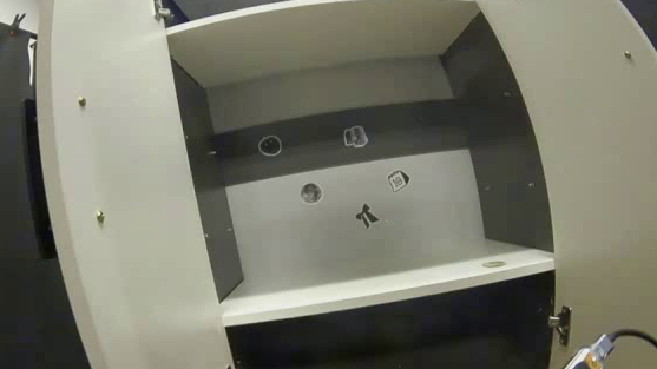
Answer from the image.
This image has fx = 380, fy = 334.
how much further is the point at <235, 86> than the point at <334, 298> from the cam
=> Approx. 285 mm.
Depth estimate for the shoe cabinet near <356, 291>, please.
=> Approx. 443 mm.
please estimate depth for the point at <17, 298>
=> Approx. 589 mm.
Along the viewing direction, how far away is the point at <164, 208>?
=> Approx. 334 mm.
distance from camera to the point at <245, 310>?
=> Approx. 423 mm.
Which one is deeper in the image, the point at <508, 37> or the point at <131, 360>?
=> The point at <508, 37>.
